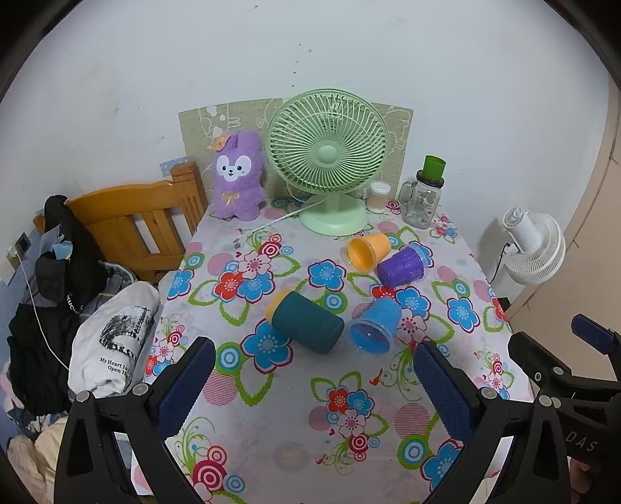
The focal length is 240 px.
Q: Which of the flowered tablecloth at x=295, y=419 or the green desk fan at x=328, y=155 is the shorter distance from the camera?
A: The flowered tablecloth.
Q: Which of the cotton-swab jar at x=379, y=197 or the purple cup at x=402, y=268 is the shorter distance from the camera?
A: The purple cup.
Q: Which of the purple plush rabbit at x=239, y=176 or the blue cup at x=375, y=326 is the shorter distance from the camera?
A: The blue cup.
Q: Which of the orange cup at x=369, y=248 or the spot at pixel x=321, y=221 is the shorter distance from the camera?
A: The orange cup at x=369, y=248.
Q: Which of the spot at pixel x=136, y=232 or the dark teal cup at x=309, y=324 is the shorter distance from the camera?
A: The dark teal cup at x=309, y=324.
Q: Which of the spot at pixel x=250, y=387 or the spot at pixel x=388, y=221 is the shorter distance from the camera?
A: The spot at pixel x=250, y=387.
